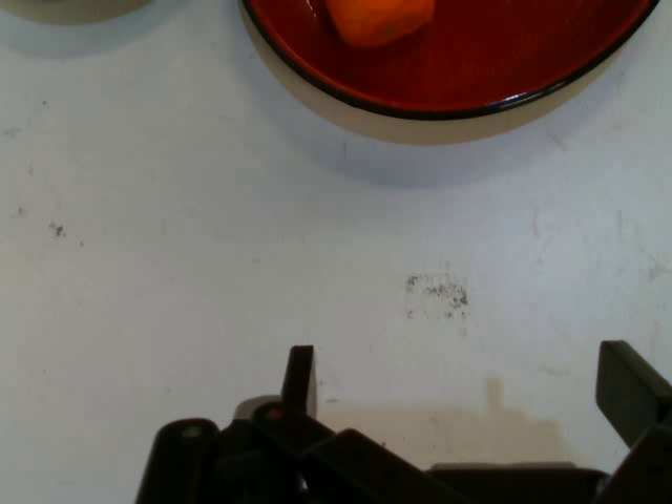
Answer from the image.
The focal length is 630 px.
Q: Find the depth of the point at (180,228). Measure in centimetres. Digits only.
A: 38
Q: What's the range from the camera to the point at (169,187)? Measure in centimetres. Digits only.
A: 39
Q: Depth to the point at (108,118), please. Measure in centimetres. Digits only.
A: 40
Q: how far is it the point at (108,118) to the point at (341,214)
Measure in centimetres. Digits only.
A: 16
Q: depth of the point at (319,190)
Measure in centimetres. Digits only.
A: 37
